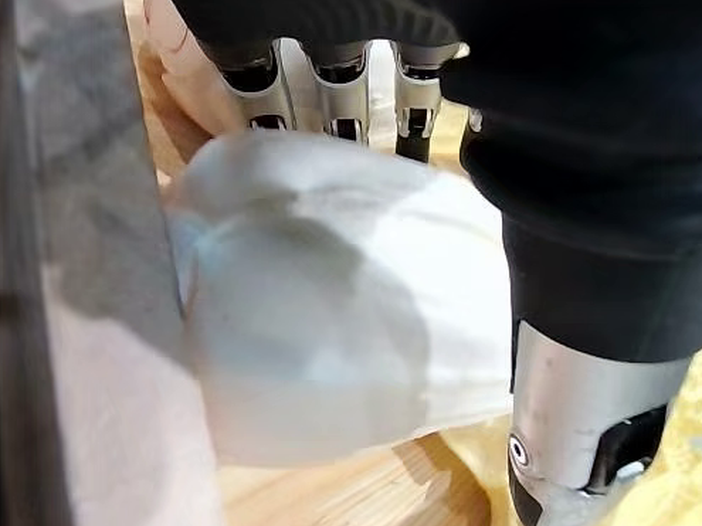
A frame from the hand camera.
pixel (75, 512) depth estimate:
0.05 metres
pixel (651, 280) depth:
0.06 metres
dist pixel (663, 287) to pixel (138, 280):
0.08 metres
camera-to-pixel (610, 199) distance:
0.05 metres
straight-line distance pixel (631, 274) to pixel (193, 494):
0.07 metres
